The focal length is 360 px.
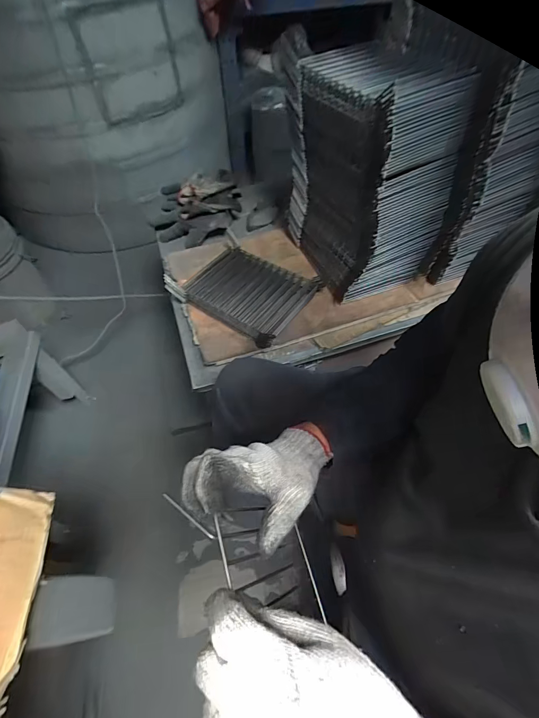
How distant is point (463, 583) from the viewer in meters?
0.285

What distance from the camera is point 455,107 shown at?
588 mm

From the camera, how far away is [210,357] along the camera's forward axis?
73.3 centimetres

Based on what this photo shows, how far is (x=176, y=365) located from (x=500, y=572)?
1166 mm

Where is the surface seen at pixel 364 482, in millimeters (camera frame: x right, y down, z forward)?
(128, 167, 483)

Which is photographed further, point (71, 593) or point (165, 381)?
point (165, 381)

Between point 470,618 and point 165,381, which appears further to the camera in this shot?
point 165,381

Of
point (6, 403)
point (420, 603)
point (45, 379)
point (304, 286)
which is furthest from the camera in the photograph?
point (45, 379)

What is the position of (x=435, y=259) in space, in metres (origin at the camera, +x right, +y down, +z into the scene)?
(0.370, -0.221, 0.791)

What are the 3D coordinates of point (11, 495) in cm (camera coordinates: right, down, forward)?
(-23.7, 12.5, 32.6)

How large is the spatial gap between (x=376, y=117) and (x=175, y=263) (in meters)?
0.544

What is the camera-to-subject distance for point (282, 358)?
746 millimetres

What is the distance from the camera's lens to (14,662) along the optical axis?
273 mm

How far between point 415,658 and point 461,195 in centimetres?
75.2

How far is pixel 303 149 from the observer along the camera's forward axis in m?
0.759

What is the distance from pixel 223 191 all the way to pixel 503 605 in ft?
3.211

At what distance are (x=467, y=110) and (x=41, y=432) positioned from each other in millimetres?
1297

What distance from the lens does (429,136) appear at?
598mm

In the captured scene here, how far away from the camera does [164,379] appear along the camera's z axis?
1288mm

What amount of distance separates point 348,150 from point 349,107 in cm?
6.6

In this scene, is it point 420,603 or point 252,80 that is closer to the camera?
point 420,603

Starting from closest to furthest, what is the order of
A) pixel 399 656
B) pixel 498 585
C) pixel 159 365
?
pixel 498 585, pixel 399 656, pixel 159 365

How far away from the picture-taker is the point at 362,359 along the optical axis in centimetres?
84.5
